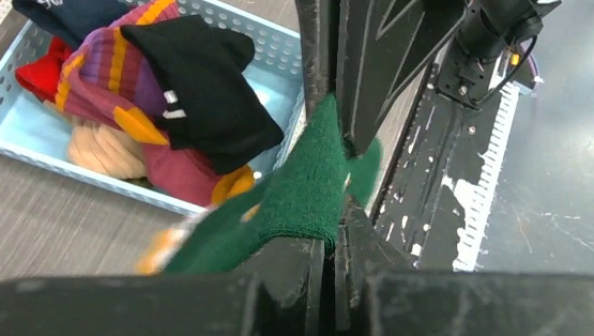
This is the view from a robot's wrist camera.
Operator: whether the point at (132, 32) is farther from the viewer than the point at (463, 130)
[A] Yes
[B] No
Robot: [B]
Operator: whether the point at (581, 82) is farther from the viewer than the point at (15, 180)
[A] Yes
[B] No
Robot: [A]
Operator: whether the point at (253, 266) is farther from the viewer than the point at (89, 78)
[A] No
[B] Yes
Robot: [A]
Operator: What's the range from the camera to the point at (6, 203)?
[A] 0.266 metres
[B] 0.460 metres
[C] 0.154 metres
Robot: [B]
